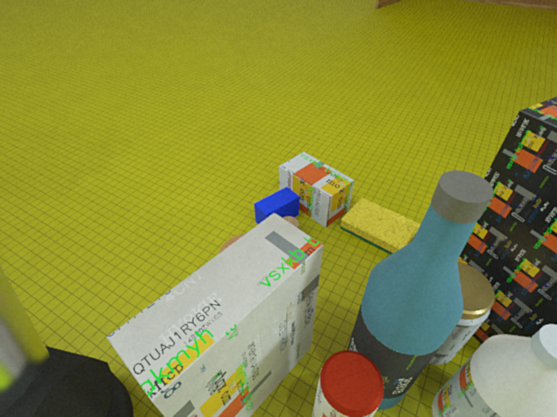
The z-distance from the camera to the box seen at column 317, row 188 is 0.553 meters.
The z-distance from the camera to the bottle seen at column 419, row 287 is 0.242 meters.
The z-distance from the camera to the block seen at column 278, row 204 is 0.565 meters.
